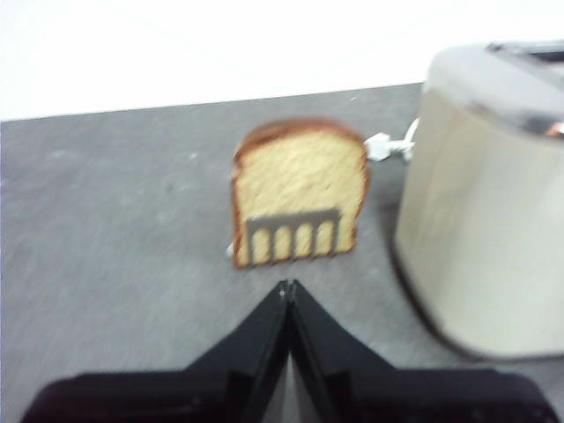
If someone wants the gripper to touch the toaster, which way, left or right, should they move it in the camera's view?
right
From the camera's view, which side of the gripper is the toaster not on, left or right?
left
